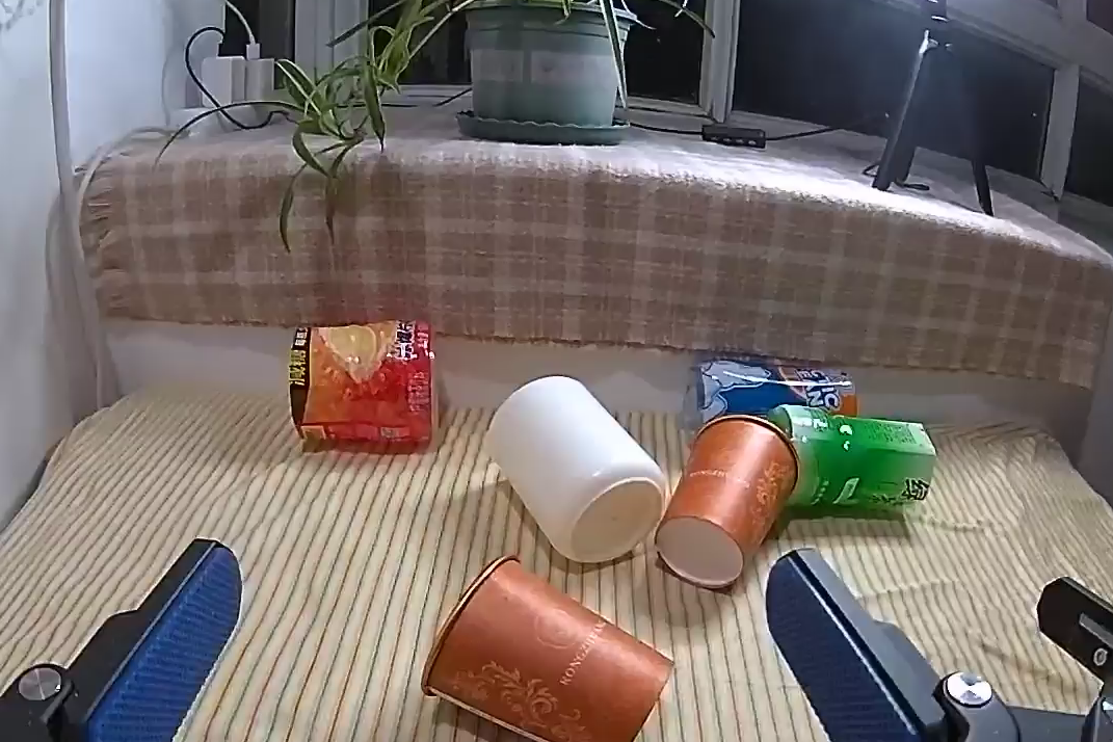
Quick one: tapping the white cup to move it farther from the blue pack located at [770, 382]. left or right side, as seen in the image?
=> right
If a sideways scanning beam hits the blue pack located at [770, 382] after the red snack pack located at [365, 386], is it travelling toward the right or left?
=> right
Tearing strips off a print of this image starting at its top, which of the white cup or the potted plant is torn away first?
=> the potted plant
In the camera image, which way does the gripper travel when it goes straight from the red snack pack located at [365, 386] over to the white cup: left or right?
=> right
